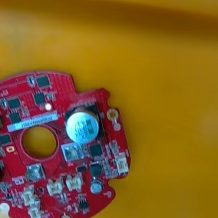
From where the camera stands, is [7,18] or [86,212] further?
[86,212]

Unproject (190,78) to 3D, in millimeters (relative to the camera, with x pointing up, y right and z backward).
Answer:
(15, 42, -162)

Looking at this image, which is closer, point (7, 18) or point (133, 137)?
point (7, 18)

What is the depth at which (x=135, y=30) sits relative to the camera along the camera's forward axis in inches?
6.00

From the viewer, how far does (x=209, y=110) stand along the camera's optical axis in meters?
0.169

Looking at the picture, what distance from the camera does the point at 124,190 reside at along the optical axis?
185 mm

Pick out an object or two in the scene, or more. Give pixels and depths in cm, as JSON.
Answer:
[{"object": "round red circuit board", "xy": [42, 148], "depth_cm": 16.6}]

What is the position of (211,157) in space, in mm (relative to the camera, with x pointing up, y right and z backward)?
(-29, 61, -180)

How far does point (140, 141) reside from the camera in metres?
0.174

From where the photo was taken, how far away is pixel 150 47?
15.6 cm

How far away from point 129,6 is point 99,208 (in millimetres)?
108

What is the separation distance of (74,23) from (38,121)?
52 millimetres

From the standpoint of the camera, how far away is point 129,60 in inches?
6.19

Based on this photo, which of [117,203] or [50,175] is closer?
[50,175]

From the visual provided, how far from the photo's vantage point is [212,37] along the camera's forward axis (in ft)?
0.512

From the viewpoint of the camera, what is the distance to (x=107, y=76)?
0.523 ft

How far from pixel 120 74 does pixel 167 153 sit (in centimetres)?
5.5

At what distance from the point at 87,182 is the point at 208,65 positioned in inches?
3.49
